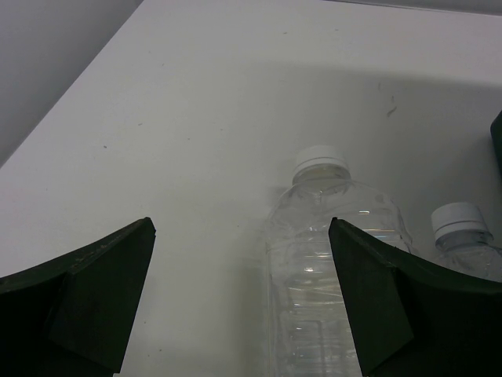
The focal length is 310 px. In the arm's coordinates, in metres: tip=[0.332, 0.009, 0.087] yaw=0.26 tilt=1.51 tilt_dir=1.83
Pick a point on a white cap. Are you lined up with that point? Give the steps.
White cap: at (450, 217)
Where the gripper would land if lowered vertically: (243, 285)
Error right in the picture ≈ 0.134 m
Error up in the picture ≈ 0.026 m
Picture right, in the arm's axes = (cos(yaw), sin(yaw)) = (cos(0.26), sin(0.26)) = (0.966, 0.257)
Picture up, in the arm's axes = (-sin(yaw), cos(yaw)) = (-0.257, 0.966)
Move = error right × picture right + error up × picture up = 0.134 × (0.966, 0.257) + 0.026 × (-0.257, 0.966) = (0.123, 0.060) m
Goal = tip + move = (0.332, 0.009) + (0.123, 0.060) = (0.455, 0.069) m
Length of the move = √(0.123² + 0.060²) = 0.137 m
Lined up (within 0.02 m)? 0.137 ≥ 0.02, so no
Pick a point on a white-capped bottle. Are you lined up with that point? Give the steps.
White-capped bottle: at (463, 236)
Where the gripper would land if lowered vertically: (243, 285)
Error right in the picture ≈ 0.137 m
Error up in the picture ≈ 0.013 m
Picture right, in the arm's axes = (cos(yaw), sin(yaw)) = (cos(0.26), sin(0.26)) = (0.966, 0.257)
Picture up, in the arm's axes = (-sin(yaw), cos(yaw)) = (-0.257, 0.966)
Move = error right × picture right + error up × picture up = 0.137 × (0.966, 0.257) + 0.013 × (-0.257, 0.966) = (0.129, 0.048) m
Goal = tip + move = (0.332, 0.009) + (0.129, 0.048) = (0.461, 0.057) m
Length of the move = √(0.129² + 0.048²) = 0.138 m
Lined up (within 0.02 m)? 0.138 ≥ 0.02, so no
